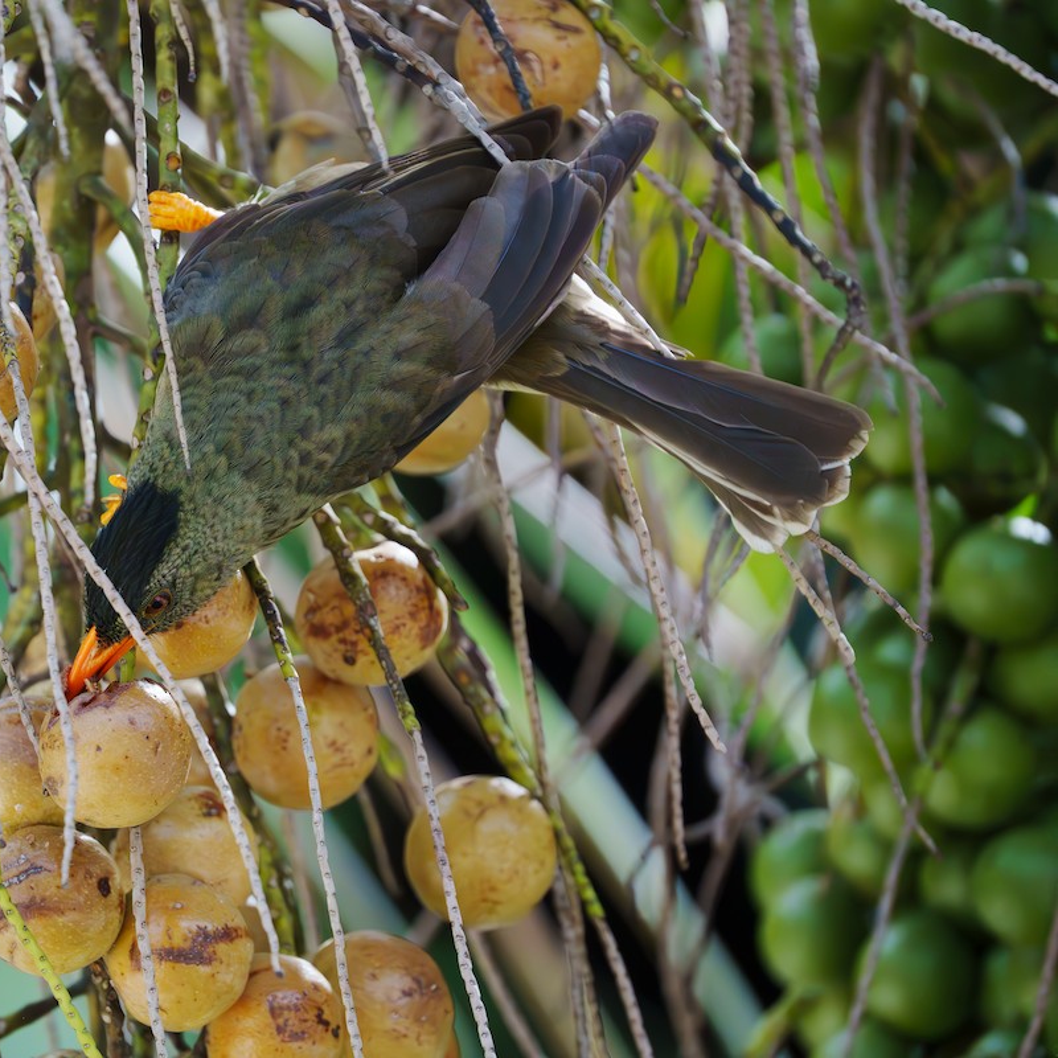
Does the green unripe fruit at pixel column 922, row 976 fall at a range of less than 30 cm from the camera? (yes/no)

no

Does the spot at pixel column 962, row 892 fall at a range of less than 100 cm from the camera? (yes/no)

yes

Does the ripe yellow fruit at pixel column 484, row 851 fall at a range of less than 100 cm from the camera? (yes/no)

yes

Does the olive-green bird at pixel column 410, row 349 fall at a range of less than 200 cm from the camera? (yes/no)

yes

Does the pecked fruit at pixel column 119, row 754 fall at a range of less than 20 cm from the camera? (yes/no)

no

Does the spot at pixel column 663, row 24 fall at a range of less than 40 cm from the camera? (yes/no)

no

